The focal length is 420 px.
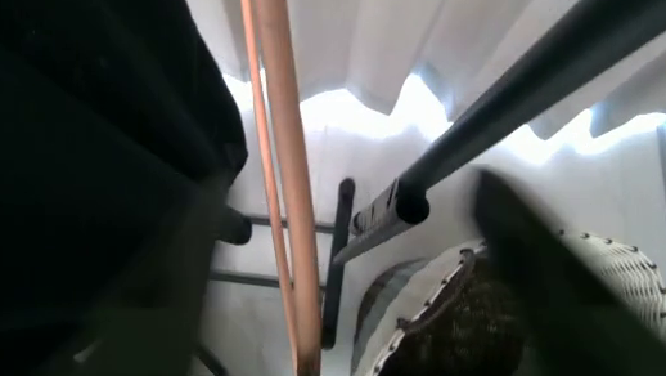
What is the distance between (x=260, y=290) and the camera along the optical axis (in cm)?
100.8

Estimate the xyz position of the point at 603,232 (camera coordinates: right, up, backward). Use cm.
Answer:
(70.9, -11.6, -109.9)

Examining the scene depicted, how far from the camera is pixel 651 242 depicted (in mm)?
1102

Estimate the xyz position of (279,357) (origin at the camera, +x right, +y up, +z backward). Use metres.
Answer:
(-0.128, -0.403, -0.984)

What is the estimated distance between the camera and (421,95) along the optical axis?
3.629 ft

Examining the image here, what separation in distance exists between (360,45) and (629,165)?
0.824m

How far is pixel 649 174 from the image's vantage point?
3.724 ft

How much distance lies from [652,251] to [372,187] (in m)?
0.753

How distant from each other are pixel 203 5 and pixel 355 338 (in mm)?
791

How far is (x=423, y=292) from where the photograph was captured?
23.12 inches

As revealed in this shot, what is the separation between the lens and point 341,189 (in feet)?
3.448

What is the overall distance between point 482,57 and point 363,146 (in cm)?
35.5

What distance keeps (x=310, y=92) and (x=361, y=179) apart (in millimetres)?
256

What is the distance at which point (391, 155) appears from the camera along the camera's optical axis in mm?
1087

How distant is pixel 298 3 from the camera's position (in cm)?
72.7

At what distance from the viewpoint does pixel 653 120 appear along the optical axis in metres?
1.169

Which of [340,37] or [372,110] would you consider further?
[372,110]

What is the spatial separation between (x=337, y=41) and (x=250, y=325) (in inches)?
26.72

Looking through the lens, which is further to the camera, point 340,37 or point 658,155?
point 658,155

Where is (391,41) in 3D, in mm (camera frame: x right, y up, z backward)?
(119, 299, -853)
